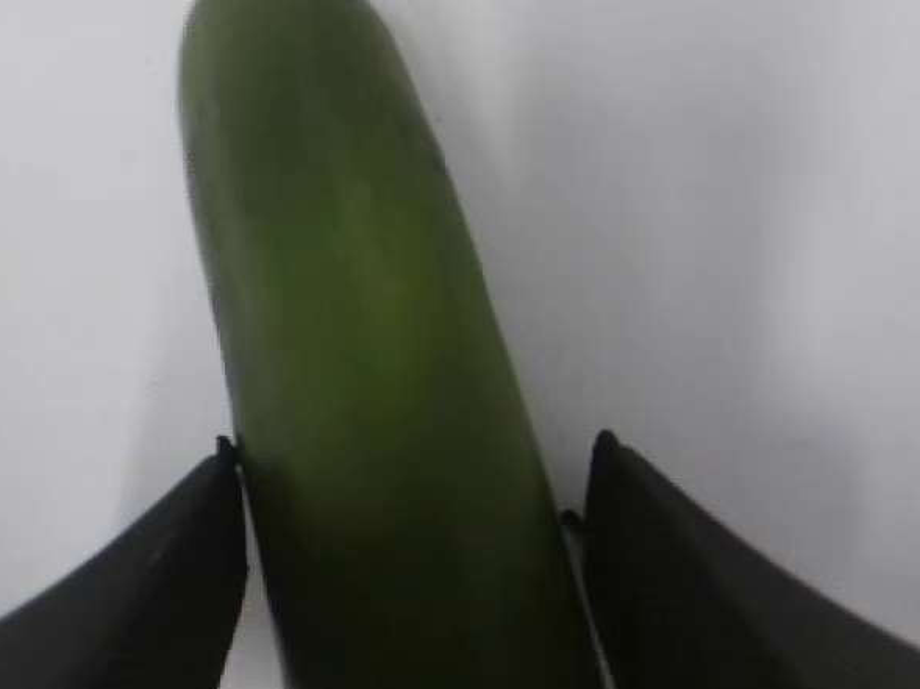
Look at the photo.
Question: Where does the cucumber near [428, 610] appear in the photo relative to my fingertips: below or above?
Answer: In the photo, the cucumber near [428, 610] is below the fingertips.

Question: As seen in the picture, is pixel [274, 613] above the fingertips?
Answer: No.

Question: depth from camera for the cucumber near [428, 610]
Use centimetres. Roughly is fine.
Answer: I'd estimate 9 centimetres.

